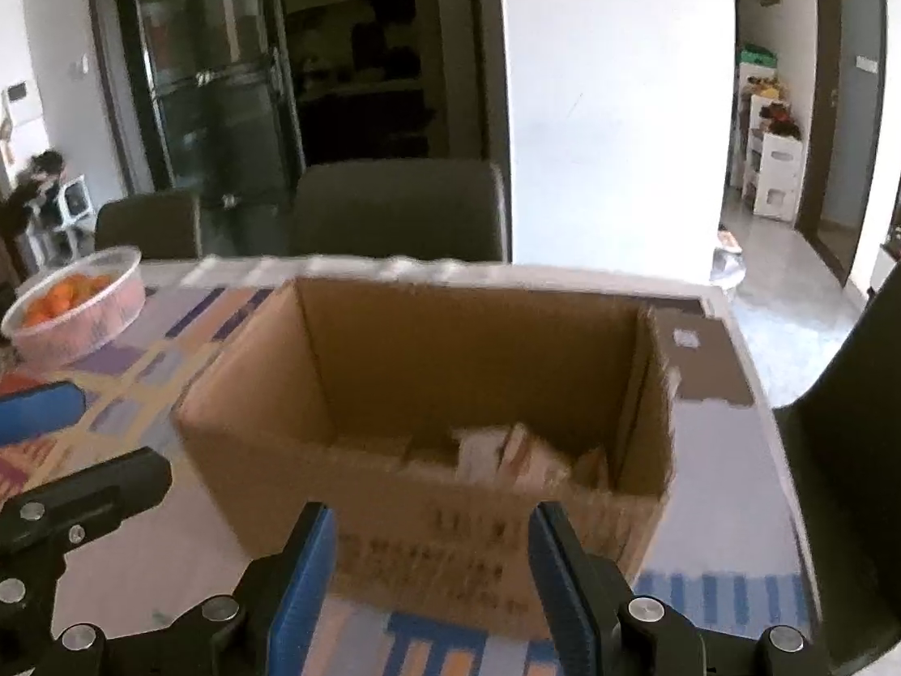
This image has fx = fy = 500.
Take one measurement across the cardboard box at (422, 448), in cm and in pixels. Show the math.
True span: about 19.6 cm
Opposite edges: (412, 612), (433, 284)
Span in pixels = sqrt((433 - 412)^2 + (612 - 284)^2) = 329 px
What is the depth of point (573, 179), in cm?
124.9
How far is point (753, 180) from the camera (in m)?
2.82
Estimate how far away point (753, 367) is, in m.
0.45
